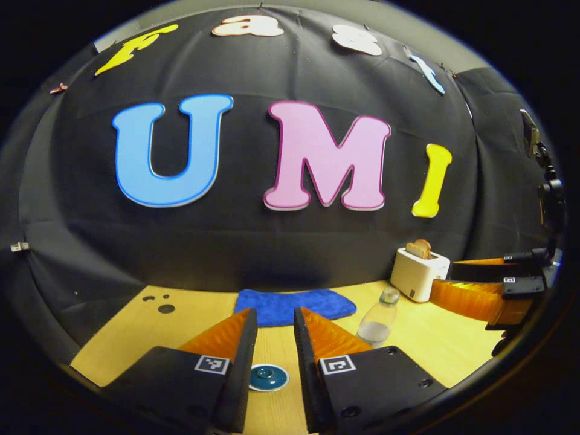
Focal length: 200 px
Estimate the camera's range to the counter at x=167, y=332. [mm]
Maybe 334 mm.
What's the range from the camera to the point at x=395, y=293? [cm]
It's roughly 23.7 cm from the lens.
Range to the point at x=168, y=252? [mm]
454 mm.
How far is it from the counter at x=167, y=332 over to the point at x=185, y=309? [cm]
Best guess: 12.3 cm.
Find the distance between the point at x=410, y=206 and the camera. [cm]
Around 54.1 cm.
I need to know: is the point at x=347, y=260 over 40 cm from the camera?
Yes.
